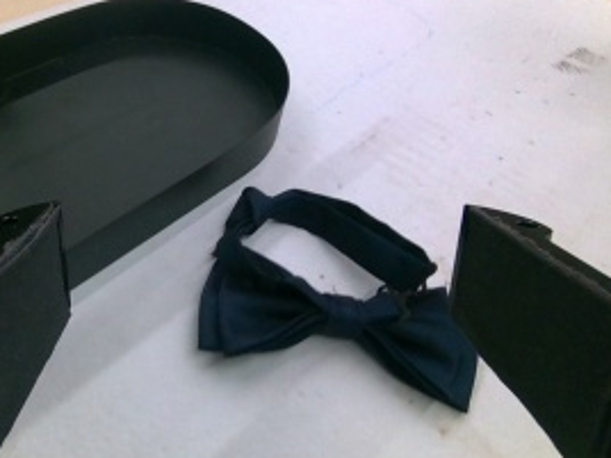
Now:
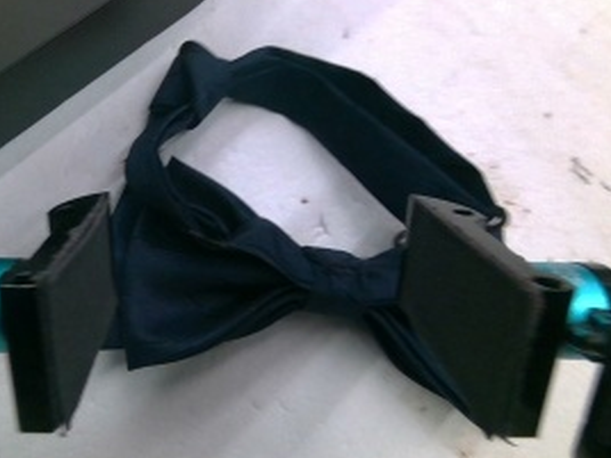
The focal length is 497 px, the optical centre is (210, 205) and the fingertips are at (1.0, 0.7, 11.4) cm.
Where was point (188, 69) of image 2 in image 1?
[248, 200]
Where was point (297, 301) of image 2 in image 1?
[320, 321]
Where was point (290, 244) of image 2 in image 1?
[315, 291]
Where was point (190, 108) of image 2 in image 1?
[251, 220]
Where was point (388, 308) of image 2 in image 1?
[384, 330]
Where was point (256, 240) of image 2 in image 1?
[295, 282]
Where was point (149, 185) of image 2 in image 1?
[232, 257]
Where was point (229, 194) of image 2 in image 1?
[277, 264]
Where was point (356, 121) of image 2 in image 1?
[349, 228]
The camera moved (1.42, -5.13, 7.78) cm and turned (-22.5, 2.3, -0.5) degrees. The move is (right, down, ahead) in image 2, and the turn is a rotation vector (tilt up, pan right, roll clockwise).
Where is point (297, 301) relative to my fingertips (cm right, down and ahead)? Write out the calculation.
Same point in image 1: (320, 321)
Lens distortion: small
Corrected for the turn = (320, 321) rotated by (22.5, -2.3, 0.5) degrees = (298, 124)
Shift in y = 124 - 301 = -177 px
Pixels from centre = 124 - 205 = -81 px
Depth = (focal length * move down - pixels from centre * move ahead) / shift = (497 * (-5.13) - (-81) * 7.78) / (-177) = (-2549.61 - (-630.18)) / (-177) = -1919.43 / (-177) = 10.8 cm
Right of the camera = (x - centre x) * depth / focal length = (297 - 210) * 10.8 / 497 = 1.9 cm
Down from the camera = (y - centre y) * depth / focal length = (301 - 205) * 10.8 / 497 = 2.1 cm
Offset = (right, down, depth) - fingertips = (1.9, 2.1, 10.8) - (1.0, 0.7, 11.4) = (0.9, 1.4, -0.6) cm
Would the fingertips close on that exact spot? maybe
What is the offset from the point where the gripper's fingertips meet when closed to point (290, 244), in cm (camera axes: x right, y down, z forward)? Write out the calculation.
Same point in image 1: (315, 291)
Lens distortion: small
Corrected for the turn = (315, 291) rotated by (22.5, -2.3, 0.5) degrees = (295, 94)
Shift in y = 94 - 244 = -150 px
Pixels from centre = 94 - 205 = -111 px
Depth = (focal length * move down - pixels from centre * move ahead) / shift = (497 * (-5.13) - (-111) * 7.78) / (-150) = (-2549.61 - (-863.58)) / (-150) = -1686.03 / (-150) = 11.2 cm
Right of the camera = (x - centre x) * depth / focal length = (290 - 210) * 11.2 / 497 = 1.8 cm
Down from the camera = (y - centre y) * depth / focal length = (244 - 205) * 11.2 / 497 = 0.9 cm
Offset = (right, down, depth) - fingertips = (1.8, 0.9, 11.2) - (1.0, 0.7, 11.4) = (0.8, 0.2, -0.2) cm
Would the fingertips close on that exact spot? yes
